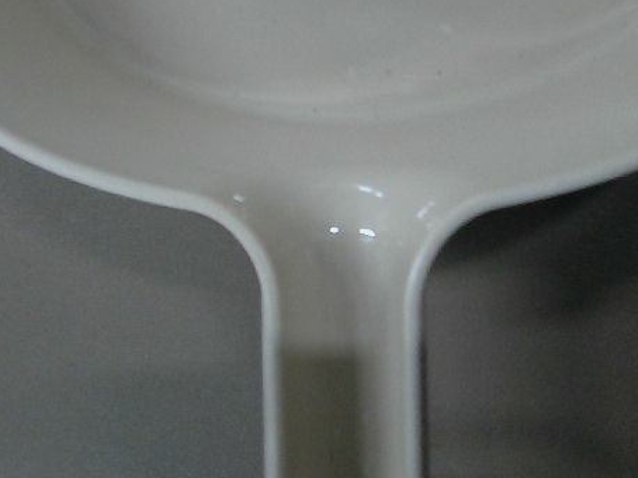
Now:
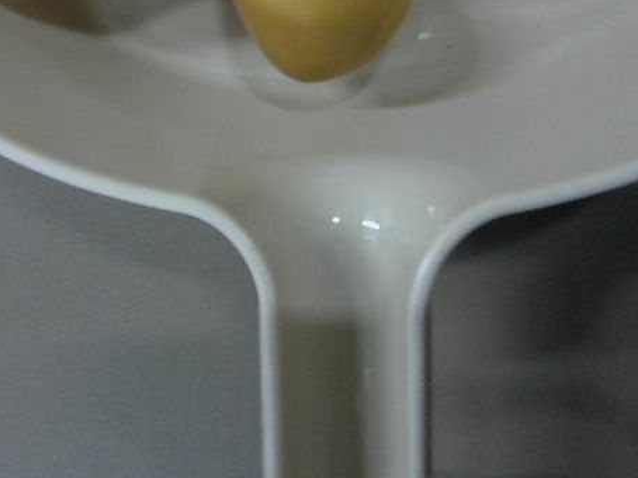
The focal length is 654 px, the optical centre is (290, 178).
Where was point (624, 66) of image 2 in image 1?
out of view
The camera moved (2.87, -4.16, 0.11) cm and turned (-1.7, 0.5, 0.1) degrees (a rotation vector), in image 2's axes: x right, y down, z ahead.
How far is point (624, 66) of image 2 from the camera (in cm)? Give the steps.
Match in image 1: out of view, so can't triangulate
Depth ≈ 13.6 cm
